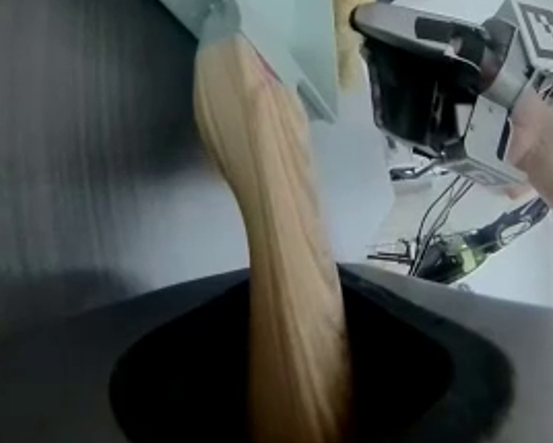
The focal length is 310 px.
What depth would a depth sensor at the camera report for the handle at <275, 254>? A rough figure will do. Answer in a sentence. The handle at <275, 254> appears at a camera distance of 0.08 m.
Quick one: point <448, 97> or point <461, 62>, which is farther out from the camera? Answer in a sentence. From the camera's viewpoint, the farther of point <461, 62> and point <448, 97> is point <448, 97>.
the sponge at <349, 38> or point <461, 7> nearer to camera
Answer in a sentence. Of point <461, 7> and the sponge at <349, 38>, the one nearer the lens is the sponge at <349, 38>.
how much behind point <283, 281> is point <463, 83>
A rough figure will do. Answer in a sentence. The depth of point <463, 83> minus the depth of point <283, 281> comes out to 0.11 m.
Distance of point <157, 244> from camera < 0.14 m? yep
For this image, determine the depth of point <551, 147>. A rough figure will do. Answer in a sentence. The estimated depth of point <551, 147> from the camera is 0.19 m.
